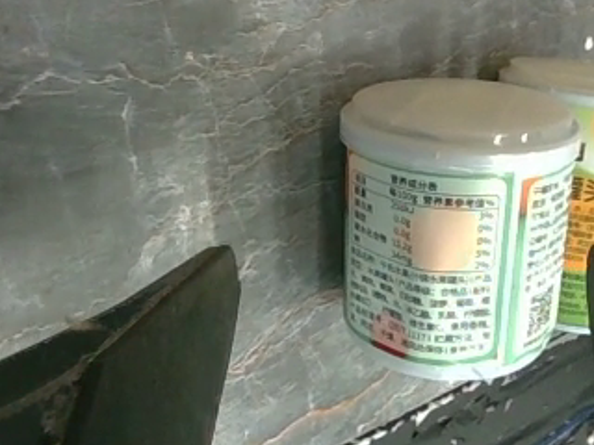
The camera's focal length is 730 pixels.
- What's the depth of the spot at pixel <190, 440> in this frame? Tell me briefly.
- 0.127m or so.
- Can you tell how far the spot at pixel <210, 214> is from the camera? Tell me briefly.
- I'd estimate 0.195m.
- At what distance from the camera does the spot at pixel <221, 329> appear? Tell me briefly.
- Somewhere near 0.145m.
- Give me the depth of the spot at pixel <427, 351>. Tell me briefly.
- Its depth is about 0.195m.
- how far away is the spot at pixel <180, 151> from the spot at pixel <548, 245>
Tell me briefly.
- Best guess: 0.098m.
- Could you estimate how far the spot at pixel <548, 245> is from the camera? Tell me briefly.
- Roughly 0.188m from the viewpoint.
